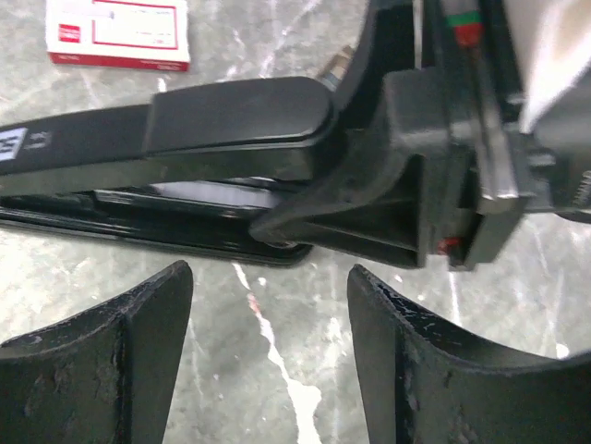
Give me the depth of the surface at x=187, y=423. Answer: ~7.2 in
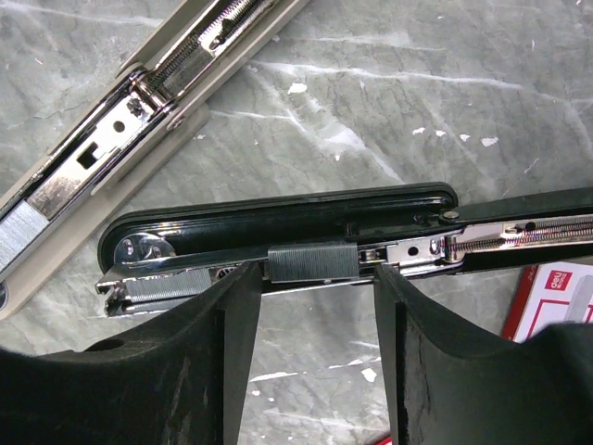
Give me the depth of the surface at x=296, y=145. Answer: ~6.6 in
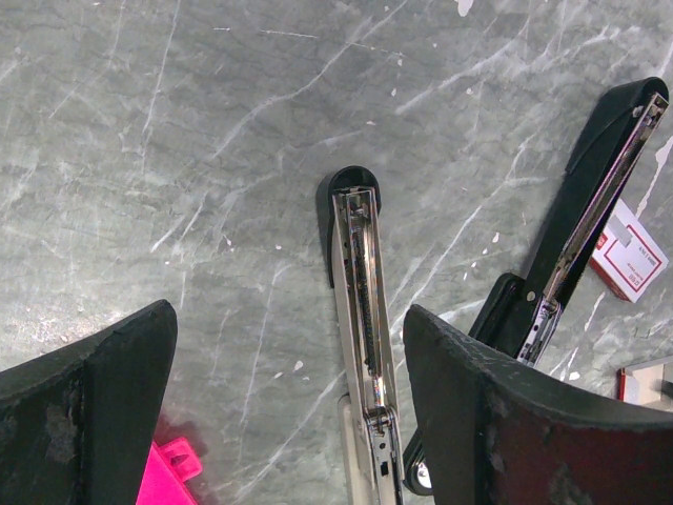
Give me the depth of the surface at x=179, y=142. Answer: ~8.7 in
